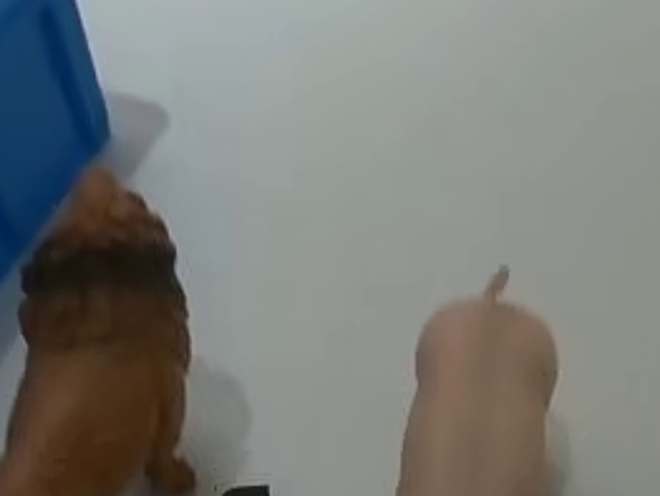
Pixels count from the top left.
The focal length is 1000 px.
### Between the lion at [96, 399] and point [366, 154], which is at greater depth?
point [366, 154]

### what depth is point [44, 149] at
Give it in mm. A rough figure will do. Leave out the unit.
302

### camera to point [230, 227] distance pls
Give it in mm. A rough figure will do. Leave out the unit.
303

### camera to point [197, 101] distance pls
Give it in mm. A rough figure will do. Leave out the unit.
349

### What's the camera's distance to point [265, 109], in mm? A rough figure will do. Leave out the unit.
343

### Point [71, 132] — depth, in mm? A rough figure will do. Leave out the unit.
317

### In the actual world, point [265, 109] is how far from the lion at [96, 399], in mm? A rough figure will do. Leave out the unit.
166

